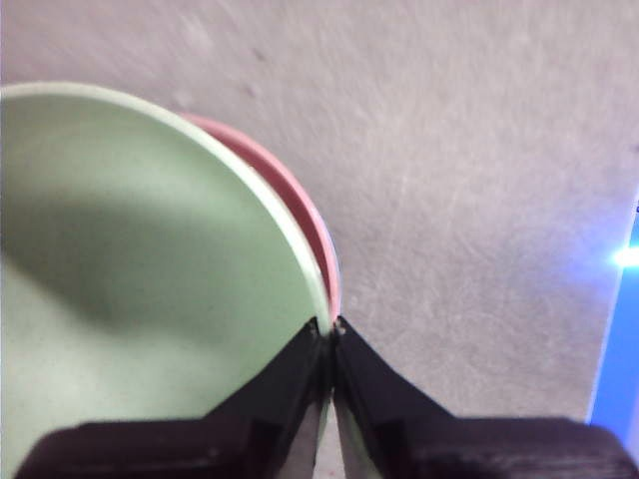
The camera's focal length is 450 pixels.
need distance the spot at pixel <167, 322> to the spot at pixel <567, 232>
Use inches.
9.5 in

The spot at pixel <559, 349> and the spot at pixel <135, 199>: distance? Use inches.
10.2 in

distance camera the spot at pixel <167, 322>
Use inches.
6.7 in

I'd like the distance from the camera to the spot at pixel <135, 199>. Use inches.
6.1 in

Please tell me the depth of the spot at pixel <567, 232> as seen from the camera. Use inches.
11.2 in

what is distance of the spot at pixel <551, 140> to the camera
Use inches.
11.3 in

